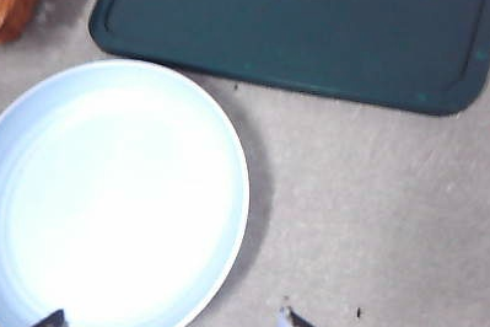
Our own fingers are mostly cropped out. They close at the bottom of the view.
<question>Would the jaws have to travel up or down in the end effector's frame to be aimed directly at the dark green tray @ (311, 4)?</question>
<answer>up</answer>
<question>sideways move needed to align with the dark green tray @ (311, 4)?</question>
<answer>0.092 m right</answer>
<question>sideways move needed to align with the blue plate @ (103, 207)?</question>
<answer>0.046 m left</answer>
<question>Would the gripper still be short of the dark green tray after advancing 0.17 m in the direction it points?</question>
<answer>yes</answer>
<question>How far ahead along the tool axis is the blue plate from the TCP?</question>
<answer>0.234 m</answer>
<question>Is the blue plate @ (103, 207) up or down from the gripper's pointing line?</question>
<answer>down</answer>
